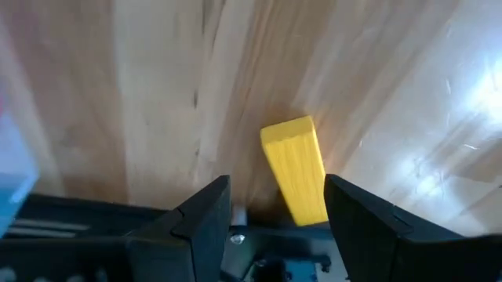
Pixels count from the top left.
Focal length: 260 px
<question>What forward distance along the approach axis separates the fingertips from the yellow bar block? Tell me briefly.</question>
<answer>Around 1.7 in forward.</answer>
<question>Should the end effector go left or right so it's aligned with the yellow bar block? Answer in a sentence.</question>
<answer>I'm going with right.</answer>
